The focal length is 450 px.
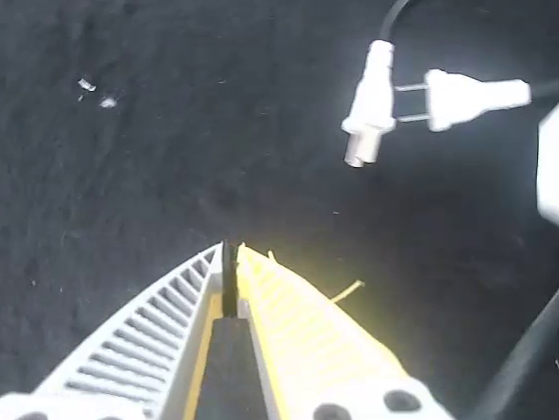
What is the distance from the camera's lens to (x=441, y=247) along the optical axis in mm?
198

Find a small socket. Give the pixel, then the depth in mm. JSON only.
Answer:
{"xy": [370, 109], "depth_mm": 189}

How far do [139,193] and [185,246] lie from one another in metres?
0.032

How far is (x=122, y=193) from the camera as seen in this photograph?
206 mm

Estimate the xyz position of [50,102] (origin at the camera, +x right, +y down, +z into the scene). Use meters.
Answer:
(-0.105, -0.049, 0.206)

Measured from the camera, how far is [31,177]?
209 mm

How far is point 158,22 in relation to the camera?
0.653 feet

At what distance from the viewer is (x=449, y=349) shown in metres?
0.201

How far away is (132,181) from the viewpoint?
20.5 centimetres

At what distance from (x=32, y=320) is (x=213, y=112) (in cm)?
12.9

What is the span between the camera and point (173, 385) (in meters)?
0.084

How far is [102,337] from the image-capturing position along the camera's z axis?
0.295ft

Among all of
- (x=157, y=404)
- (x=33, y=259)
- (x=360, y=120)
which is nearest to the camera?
(x=157, y=404)

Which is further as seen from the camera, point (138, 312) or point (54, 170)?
point (54, 170)

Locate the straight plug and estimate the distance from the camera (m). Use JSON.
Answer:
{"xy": [470, 99], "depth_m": 0.190}

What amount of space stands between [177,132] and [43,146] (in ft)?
0.207

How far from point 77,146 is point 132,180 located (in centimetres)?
3.0

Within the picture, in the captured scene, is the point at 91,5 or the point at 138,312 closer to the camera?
the point at 138,312

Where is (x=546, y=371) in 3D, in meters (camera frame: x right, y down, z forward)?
(0.114, 0.069, 0.199)
